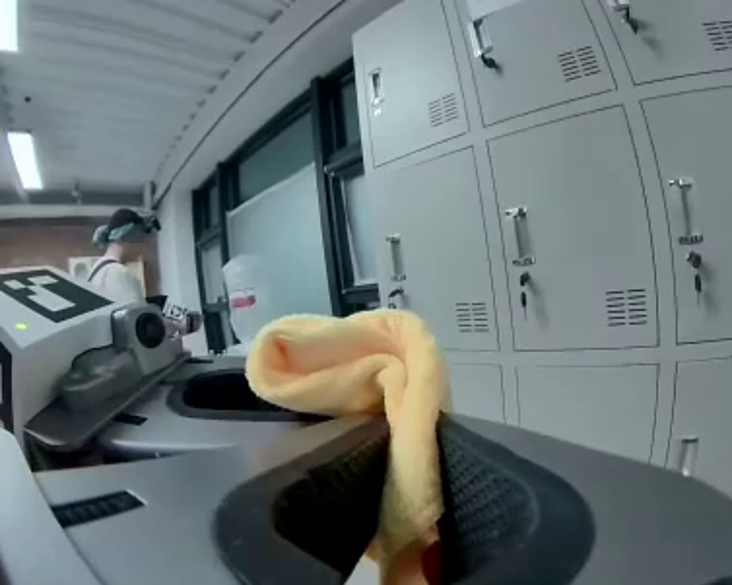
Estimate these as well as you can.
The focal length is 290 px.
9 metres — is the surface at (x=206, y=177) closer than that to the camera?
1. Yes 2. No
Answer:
1. Yes
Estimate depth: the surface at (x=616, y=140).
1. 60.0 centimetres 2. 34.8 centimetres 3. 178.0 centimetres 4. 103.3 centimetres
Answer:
2. 34.8 centimetres
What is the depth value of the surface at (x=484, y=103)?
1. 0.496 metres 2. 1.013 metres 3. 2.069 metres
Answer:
1. 0.496 metres
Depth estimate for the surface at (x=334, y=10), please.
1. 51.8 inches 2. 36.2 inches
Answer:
1. 51.8 inches
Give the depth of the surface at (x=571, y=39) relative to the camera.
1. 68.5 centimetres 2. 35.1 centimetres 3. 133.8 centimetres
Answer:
2. 35.1 centimetres
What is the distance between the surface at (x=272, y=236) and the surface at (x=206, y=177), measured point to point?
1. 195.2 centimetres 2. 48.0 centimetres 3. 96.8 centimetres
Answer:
1. 195.2 centimetres
